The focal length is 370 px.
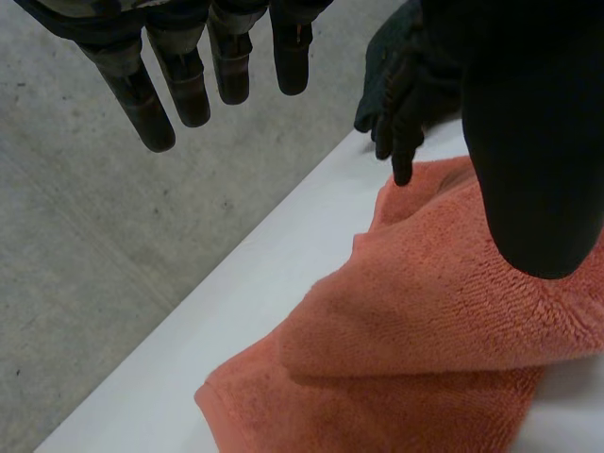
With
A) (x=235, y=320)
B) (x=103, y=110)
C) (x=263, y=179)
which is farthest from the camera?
(x=263, y=179)

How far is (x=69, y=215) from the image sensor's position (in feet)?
1.935

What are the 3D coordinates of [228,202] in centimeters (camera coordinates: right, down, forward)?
(-15.0, -5.5, 75.0)

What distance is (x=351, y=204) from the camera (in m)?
0.531

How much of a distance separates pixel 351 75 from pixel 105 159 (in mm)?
654

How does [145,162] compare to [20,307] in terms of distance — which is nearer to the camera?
[20,307]

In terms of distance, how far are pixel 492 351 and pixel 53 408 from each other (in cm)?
63.9

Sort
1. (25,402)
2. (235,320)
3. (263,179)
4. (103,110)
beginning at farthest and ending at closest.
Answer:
(263,179) > (103,110) > (25,402) > (235,320)

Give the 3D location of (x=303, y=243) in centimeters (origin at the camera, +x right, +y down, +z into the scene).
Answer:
(0.1, 2.0, 52.1)

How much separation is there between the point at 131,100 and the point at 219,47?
0.036 m

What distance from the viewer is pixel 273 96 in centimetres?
83.3

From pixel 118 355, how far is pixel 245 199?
367 mm

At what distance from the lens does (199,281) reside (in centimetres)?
70.2

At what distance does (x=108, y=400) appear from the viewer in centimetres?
51.4

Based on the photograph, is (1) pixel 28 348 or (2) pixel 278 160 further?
(2) pixel 278 160

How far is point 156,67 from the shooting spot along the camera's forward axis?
2.245ft

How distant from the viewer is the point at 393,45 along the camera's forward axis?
609mm

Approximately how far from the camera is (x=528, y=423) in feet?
0.553

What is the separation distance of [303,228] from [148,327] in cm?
32.8

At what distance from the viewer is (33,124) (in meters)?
0.572

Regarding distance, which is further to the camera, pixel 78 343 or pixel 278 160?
pixel 278 160

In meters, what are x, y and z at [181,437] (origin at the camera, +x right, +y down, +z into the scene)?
(-0.109, 0.187, 0.330)

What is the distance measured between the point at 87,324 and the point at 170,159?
31.5 centimetres
